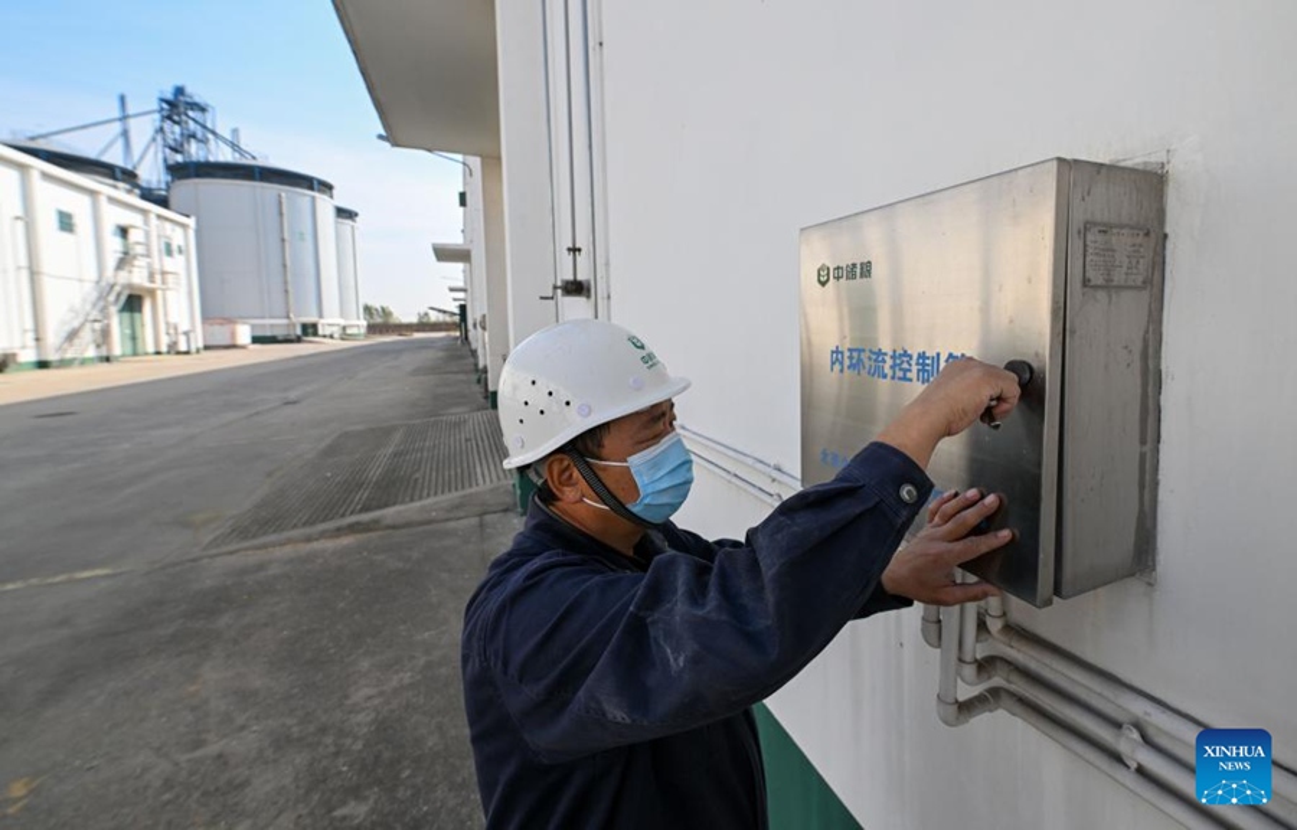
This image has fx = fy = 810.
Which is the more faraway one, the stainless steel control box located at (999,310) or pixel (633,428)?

Pixel (633,428).

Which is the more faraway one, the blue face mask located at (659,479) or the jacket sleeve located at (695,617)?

The blue face mask.

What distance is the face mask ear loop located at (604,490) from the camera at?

~1.133 meters.

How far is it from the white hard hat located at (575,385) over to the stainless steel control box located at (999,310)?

~0.559 meters.

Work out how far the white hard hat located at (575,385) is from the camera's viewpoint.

~1.143 meters.

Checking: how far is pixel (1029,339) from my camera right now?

~0.832 meters.

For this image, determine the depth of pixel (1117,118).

~0.871 meters.

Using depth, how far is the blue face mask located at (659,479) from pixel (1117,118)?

~0.694 meters.

